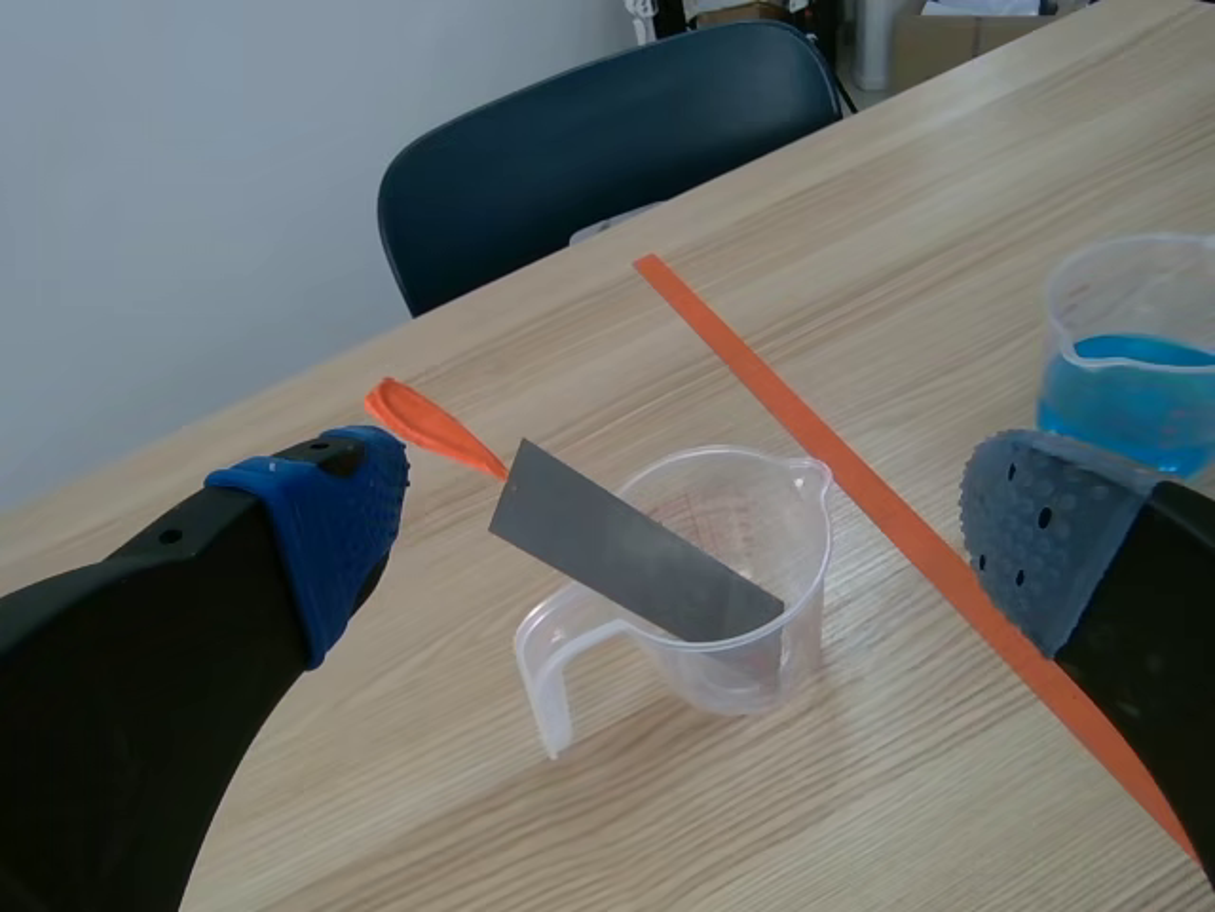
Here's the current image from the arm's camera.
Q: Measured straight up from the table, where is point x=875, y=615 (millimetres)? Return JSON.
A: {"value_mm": 0}
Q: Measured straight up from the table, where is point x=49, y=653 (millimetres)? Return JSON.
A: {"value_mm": 275}
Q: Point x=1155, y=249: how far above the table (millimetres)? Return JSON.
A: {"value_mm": 81}
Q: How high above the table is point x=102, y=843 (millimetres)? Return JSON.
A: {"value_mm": 259}
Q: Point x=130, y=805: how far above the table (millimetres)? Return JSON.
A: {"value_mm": 257}
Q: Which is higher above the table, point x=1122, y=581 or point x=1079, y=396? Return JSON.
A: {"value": "point x=1122, y=581"}
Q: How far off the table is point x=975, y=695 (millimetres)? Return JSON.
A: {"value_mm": 0}
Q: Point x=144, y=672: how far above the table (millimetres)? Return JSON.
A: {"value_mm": 264}
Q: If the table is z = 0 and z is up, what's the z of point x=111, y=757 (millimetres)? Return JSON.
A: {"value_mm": 263}
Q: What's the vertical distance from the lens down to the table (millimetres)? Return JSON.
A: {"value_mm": 316}
